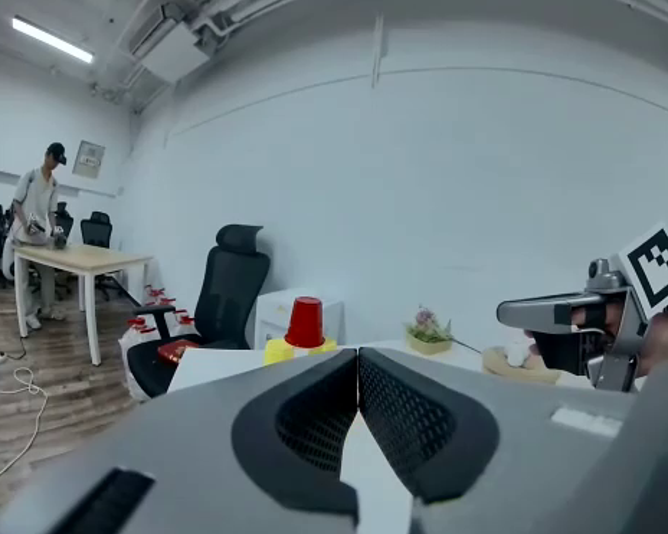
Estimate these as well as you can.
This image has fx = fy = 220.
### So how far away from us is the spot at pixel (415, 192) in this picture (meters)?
0.940 m

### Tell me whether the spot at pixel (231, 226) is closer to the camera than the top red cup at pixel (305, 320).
no

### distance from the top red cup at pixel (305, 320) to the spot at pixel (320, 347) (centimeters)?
5.6 cm

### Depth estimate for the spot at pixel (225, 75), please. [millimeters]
1661 mm

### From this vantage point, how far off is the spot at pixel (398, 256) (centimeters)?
98.9 cm

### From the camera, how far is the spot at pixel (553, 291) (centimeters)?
69.0 cm

